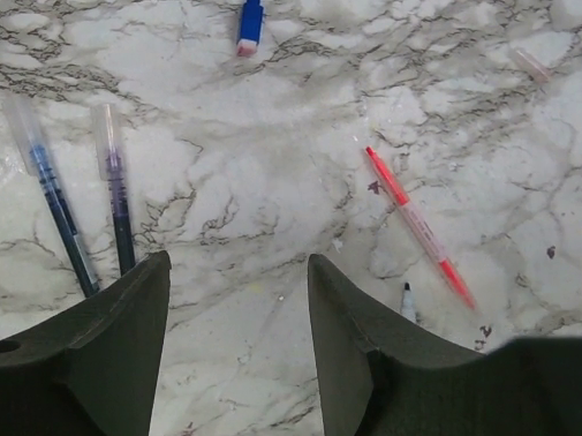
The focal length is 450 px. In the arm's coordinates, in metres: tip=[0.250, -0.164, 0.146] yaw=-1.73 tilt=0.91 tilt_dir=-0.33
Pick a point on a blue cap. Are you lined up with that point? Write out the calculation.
Blue cap: pixel (250, 21)
Going straight down, the gripper lands at: (202, 241)
Gap right in the image ≈ 0.028 m
Gap up in the image ≈ 0.134 m
Image right, in the arm's axes = (cos(yaw), sin(yaw)) = (cos(-1.73), sin(-1.73)) = (-0.159, -0.987)
Image up, in the arm's axes = (-sin(yaw), cos(yaw)) = (0.987, -0.159)
Move = gap right × image right + gap up × image up = 0.028 × (-0.159, -0.987) + 0.134 × (0.987, -0.159) = (0.128, -0.049) m
Target = tip + move = (0.250, -0.164) + (0.128, -0.049) = (0.378, -0.213) m
Distance to move = √(0.128² + (-0.049)²) = 0.137 m
Lined up (within 0.02 m)? 0.137 ≥ 0.02, so no
